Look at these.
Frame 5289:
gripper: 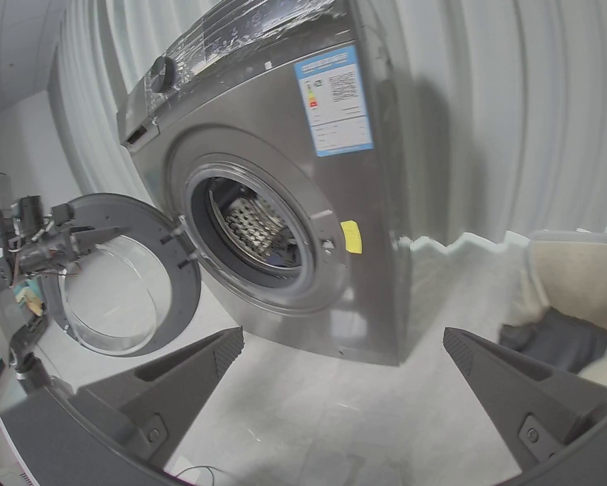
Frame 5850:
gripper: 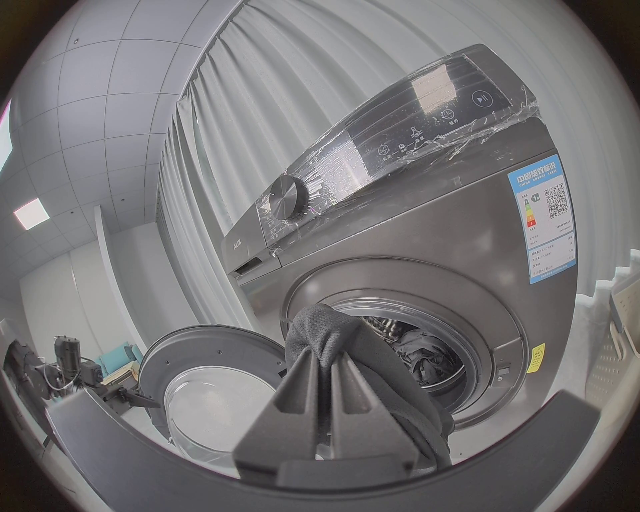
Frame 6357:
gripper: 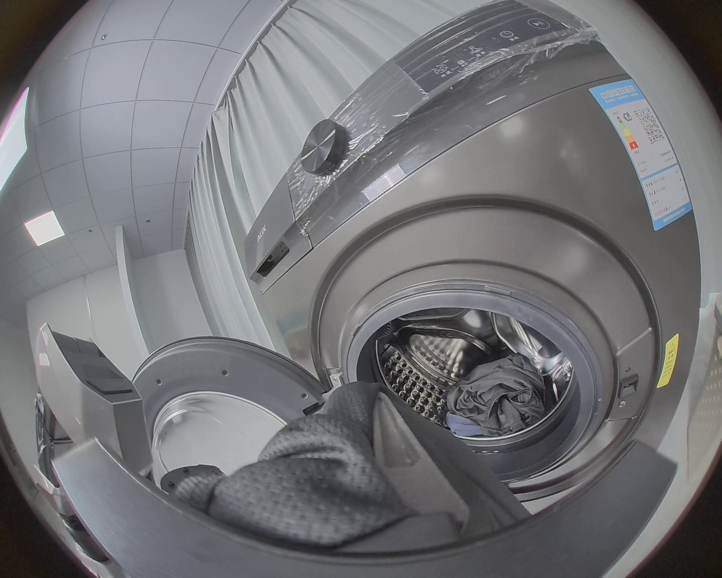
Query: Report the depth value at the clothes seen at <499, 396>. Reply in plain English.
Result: The camera is 278 millimeters from the clothes seen at <499, 396>.
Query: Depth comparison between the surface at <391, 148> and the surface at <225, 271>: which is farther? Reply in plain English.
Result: The surface at <225, 271>.
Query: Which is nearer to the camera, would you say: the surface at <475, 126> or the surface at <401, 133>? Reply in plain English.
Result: That's the surface at <475, 126>.
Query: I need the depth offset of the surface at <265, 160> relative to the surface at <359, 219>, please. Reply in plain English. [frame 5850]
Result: Just about 743 millimeters.
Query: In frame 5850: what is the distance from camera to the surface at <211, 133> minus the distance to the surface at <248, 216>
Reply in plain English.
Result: About 786 millimeters further away.
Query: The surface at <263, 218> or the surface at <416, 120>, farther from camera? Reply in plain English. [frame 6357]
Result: That would be the surface at <263, 218>.
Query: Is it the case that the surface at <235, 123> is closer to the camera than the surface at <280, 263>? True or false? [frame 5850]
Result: False.
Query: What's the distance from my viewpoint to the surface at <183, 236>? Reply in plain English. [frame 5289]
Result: It's about 540 millimeters away.
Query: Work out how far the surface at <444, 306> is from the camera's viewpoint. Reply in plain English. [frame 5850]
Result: About 178 millimeters.
